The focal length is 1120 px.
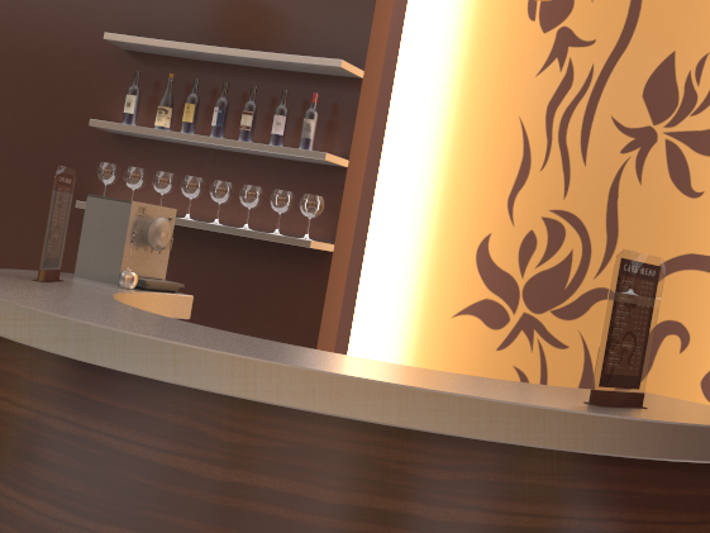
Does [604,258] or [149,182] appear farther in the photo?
[149,182]

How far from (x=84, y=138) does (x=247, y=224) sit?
1.10 meters

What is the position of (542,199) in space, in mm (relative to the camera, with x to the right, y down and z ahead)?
(966, -346, 5777)

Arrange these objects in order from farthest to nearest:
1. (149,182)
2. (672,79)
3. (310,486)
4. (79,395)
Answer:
(149,182)
(672,79)
(79,395)
(310,486)

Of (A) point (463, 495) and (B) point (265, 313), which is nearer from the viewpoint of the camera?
(A) point (463, 495)

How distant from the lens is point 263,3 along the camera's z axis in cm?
577

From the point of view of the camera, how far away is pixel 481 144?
6013mm

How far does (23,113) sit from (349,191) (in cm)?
187

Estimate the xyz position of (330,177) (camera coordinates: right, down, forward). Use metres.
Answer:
(-0.12, -0.44, 5.58)

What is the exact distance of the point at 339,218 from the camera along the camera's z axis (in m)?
5.55

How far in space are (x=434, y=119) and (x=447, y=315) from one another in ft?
3.58

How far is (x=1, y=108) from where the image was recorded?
19.9 ft

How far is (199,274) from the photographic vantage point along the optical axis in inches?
229

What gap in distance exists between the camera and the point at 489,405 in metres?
2.64

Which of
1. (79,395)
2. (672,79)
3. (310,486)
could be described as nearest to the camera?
(310,486)

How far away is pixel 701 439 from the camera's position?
114 inches

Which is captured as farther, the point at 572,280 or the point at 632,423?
the point at 572,280

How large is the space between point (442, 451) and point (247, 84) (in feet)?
11.4

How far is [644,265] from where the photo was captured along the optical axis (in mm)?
2999

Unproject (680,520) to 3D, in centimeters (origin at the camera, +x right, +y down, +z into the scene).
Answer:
(86, 67, 295)

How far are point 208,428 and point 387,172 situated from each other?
12.4 ft

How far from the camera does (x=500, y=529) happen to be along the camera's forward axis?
8.90ft

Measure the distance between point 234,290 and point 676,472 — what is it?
10.5 ft
